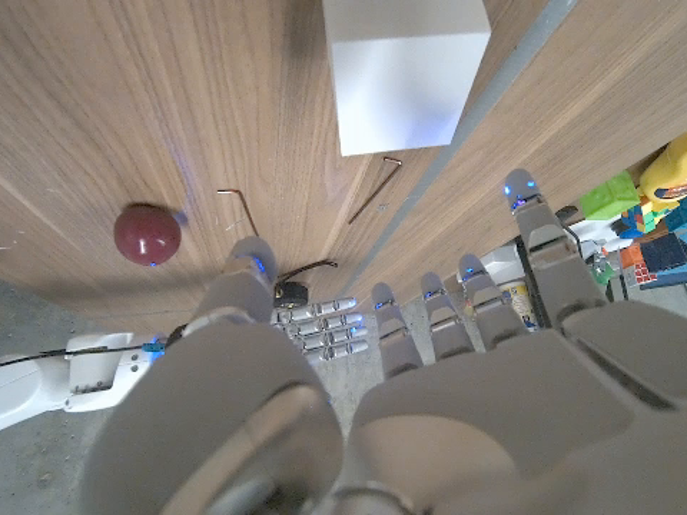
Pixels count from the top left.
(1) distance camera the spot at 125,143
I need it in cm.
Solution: 26.1
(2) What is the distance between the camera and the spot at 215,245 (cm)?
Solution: 43.0
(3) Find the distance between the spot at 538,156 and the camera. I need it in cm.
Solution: 32.3
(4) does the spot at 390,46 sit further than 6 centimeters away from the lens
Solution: Yep
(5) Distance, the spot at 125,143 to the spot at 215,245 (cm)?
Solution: 18.1
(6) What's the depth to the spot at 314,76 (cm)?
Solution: 21.9
